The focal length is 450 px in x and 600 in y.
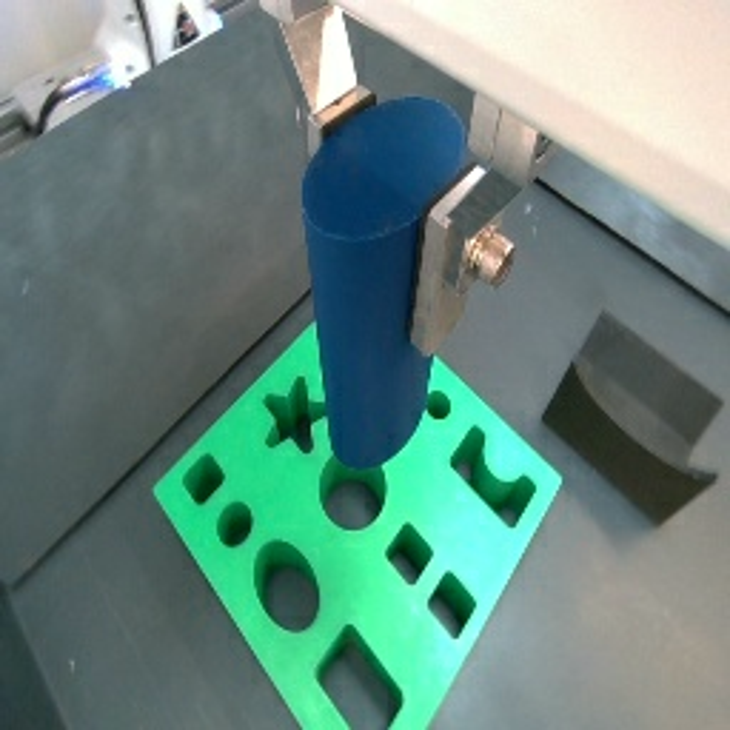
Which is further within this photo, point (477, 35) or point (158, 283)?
point (158, 283)

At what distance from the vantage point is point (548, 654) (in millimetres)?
347

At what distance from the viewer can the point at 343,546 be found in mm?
332

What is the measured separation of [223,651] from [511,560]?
22.7cm

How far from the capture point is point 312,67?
0.127 meters

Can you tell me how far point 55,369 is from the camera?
0.359 m

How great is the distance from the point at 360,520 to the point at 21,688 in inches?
10.34

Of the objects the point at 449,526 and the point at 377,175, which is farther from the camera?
the point at 449,526

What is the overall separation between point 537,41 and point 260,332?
16.68 inches

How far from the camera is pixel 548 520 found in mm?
394

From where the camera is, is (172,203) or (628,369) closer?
(172,203)

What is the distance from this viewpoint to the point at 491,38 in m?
0.072

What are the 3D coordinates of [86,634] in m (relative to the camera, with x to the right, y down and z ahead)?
(-0.213, 0.158, 0.349)

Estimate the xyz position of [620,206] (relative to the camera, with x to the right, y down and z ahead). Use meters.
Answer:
(0.339, -0.156, 0.568)

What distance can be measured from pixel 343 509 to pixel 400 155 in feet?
0.980

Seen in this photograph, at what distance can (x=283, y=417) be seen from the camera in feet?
1.334

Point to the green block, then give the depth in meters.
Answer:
[235, 486], 0.352 meters

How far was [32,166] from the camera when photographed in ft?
1.109
